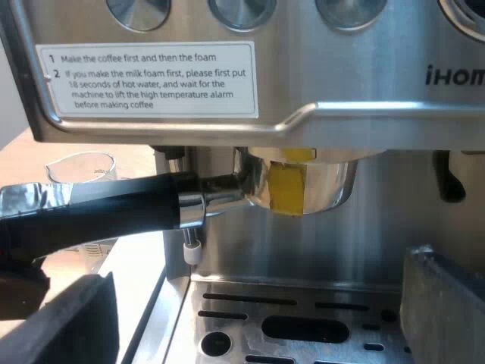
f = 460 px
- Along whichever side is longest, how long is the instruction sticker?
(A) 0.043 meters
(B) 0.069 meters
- (B) 0.069 meters
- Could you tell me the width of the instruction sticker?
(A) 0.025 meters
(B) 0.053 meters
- (A) 0.025 meters
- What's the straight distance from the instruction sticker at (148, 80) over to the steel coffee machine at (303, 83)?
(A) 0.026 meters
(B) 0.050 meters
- (B) 0.050 meters
